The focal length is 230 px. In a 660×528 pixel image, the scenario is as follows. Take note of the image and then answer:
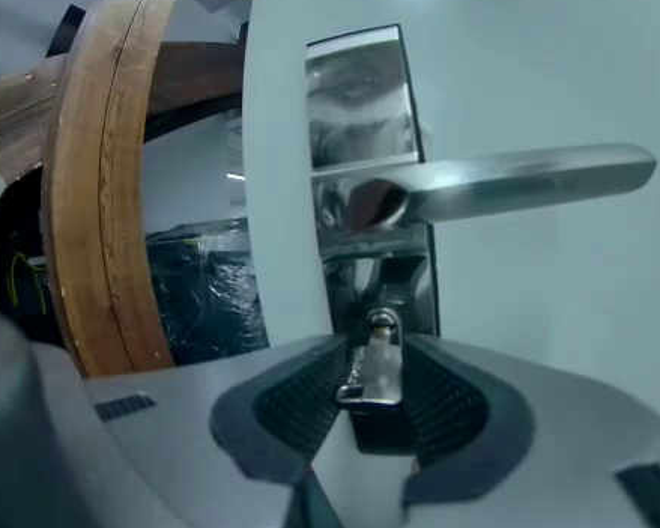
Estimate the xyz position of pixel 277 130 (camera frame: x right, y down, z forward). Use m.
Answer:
(-0.037, -0.084, 0.132)

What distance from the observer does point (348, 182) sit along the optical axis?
0.116m

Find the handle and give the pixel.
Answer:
[526, 178]

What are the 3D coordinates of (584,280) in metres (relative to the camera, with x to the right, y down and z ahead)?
(0.146, 0.018, 0.085)

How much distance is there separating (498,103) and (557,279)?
0.355 ft

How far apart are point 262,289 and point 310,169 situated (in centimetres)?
8.6

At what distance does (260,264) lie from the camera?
155 mm

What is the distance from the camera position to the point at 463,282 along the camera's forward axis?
11.2 cm

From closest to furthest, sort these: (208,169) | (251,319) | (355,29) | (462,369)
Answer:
(462,369)
(355,29)
(251,319)
(208,169)

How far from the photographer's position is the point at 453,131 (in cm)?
9.6

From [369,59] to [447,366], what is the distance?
0.524ft

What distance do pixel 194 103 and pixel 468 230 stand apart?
2.670 feet

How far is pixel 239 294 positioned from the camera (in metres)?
0.769

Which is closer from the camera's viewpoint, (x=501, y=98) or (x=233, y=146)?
(x=501, y=98)

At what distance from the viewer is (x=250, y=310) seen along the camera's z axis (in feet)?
2.580

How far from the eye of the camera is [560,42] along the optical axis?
0.053 metres

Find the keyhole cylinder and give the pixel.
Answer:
[382, 319]

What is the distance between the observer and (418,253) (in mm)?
110

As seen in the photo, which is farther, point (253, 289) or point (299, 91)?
point (253, 289)

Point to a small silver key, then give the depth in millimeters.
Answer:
(376, 369), 109 millimeters
